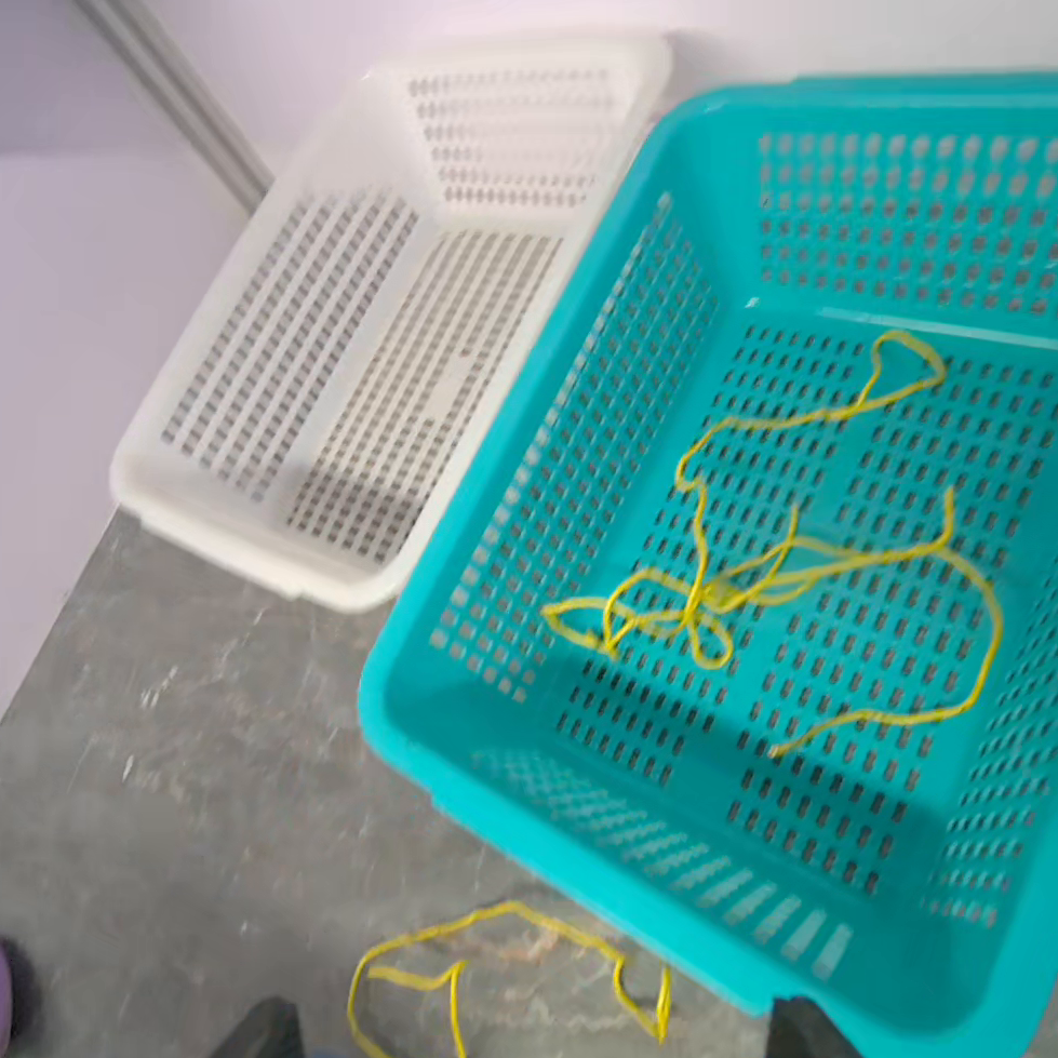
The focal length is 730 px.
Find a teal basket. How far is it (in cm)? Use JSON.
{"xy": [1057, 223], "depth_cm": 32.2}
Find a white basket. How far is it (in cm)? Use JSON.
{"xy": [330, 389], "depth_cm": 54.7}
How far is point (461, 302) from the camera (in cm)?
53.5
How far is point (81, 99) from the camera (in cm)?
59.1
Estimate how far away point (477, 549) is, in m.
0.345
